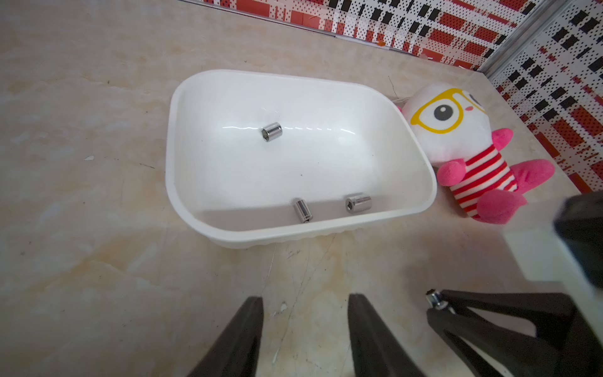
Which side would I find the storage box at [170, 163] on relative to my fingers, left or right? left
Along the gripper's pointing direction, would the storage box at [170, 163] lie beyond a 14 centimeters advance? no
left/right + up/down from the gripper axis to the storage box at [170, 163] left by 9.4 centimeters and up by 3.4 centimeters
